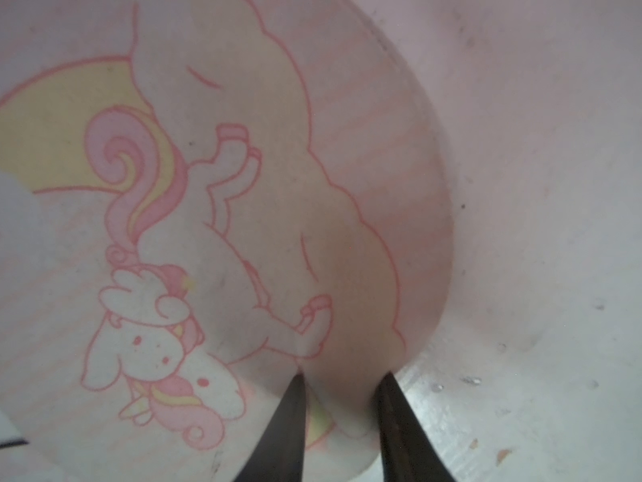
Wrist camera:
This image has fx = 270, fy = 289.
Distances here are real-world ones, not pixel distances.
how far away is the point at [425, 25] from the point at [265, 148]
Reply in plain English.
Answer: The point at [425, 25] lies at a distance from the point at [265, 148] of about 5.4 centimetres.
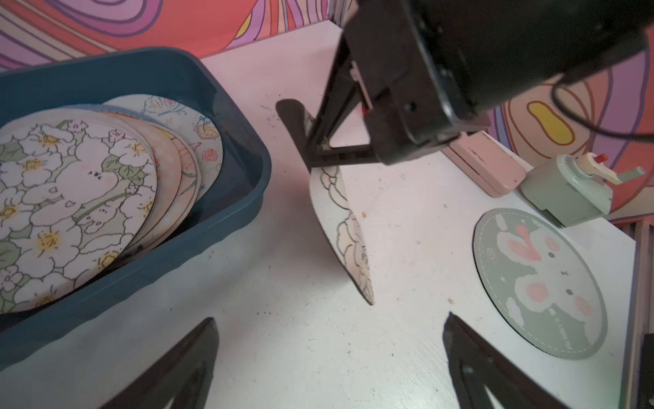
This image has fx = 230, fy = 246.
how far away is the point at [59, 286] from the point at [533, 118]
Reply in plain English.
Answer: The point at [59, 286] lies at a distance from the point at [533, 118] of about 67.7 centimetres.
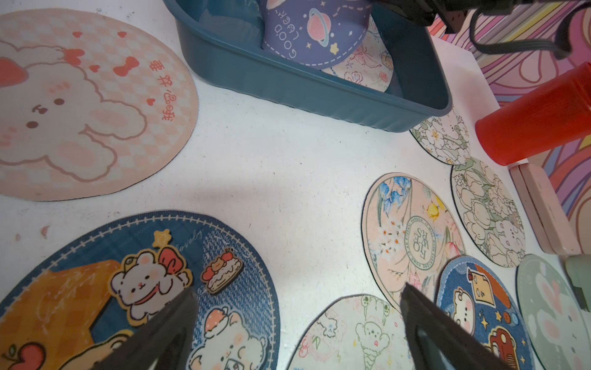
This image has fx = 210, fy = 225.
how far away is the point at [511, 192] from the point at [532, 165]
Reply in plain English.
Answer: The point at [511, 192] lies at a distance from the point at [532, 165] of about 7.0 centimetres.
